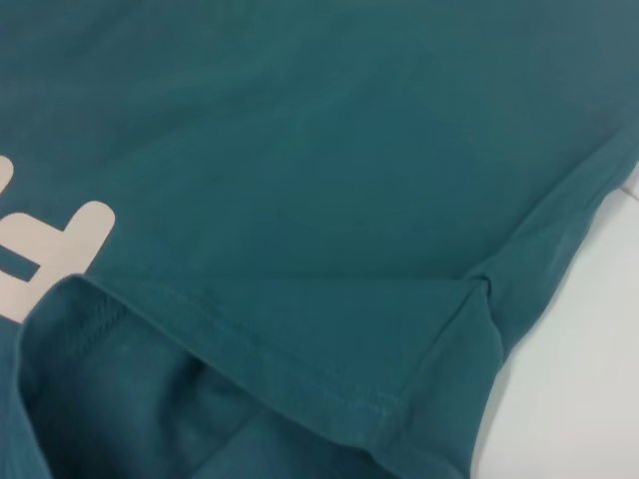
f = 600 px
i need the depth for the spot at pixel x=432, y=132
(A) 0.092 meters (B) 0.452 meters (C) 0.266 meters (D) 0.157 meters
(C)
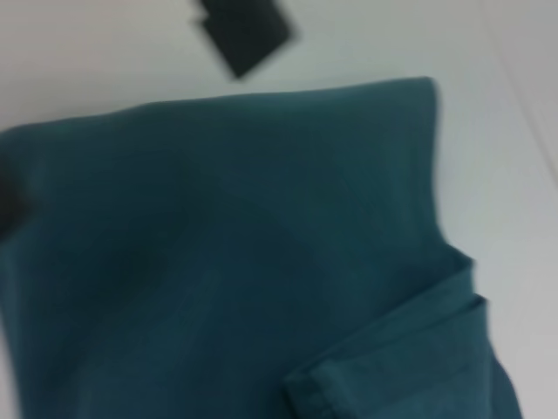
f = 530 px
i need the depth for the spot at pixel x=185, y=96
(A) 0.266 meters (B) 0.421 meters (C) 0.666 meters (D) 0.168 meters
(A)
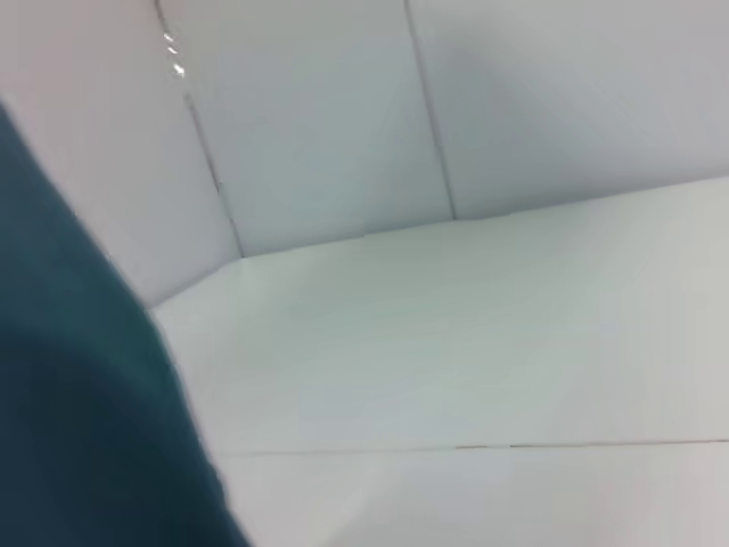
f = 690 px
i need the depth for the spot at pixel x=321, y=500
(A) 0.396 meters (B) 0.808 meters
(A)
